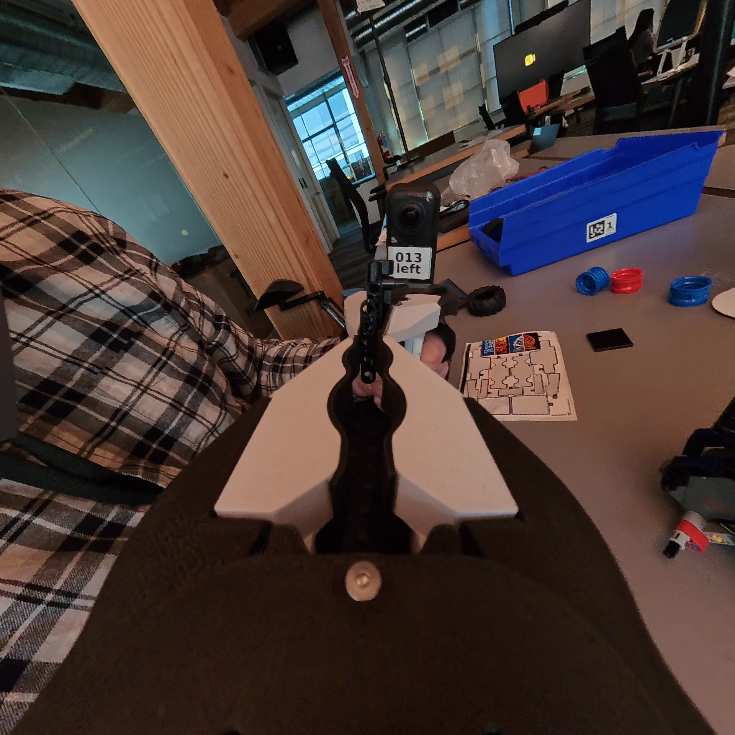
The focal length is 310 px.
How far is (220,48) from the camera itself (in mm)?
587

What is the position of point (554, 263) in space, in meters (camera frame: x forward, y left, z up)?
(0.512, -0.310, 0.173)

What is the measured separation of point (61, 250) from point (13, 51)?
3.51m

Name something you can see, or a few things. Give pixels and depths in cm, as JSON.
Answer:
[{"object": "blue bin", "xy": [596, 198], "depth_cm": 44.6}, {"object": "black tile", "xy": [608, 339], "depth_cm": 32.9}, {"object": "sticker sheet", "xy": [517, 377], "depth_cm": 33.8}, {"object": "tyre", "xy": [487, 301], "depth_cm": 45.1}]

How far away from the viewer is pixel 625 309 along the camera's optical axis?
1.181 ft

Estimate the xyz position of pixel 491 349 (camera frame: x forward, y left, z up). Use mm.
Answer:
(392, -158, 23)

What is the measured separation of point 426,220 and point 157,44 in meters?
0.66

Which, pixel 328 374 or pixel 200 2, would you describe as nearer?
pixel 328 374

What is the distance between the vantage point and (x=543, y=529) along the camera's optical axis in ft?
0.20

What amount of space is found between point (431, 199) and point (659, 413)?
25.2 cm

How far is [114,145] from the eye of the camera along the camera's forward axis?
207.4 cm

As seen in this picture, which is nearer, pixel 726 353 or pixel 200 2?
pixel 726 353

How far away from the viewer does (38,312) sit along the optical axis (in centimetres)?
21.1

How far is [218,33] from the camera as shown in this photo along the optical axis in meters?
0.59

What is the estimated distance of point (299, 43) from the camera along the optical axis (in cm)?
469.7

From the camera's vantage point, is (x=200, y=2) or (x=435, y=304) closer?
(x=435, y=304)

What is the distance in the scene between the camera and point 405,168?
7.544 ft

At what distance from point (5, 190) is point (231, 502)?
376 millimetres
